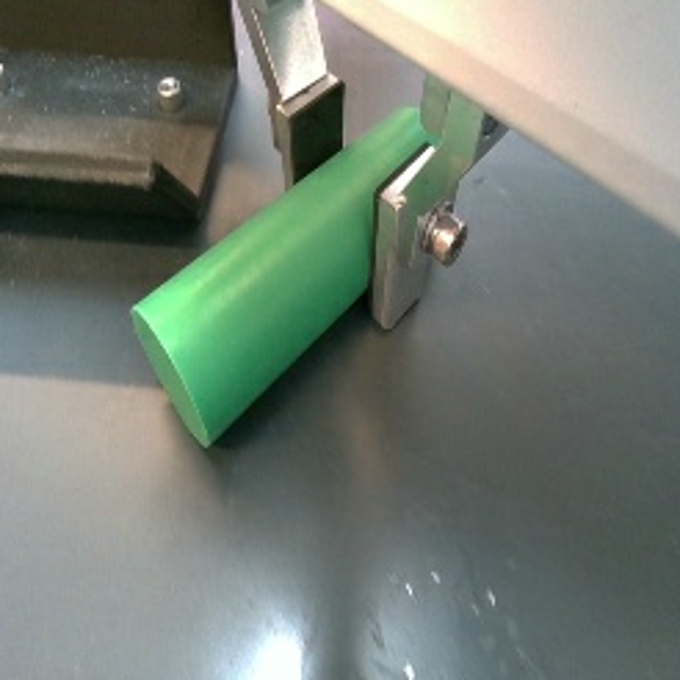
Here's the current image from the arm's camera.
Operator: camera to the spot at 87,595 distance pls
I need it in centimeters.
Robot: 9.9 centimeters
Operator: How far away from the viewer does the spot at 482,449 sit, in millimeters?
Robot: 122 millimeters
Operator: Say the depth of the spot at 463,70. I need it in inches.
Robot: 2.8 inches
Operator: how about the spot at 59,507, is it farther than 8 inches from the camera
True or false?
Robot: false
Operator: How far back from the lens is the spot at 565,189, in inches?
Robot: 7.0 inches
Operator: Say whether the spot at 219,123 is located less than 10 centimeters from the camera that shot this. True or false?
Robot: false
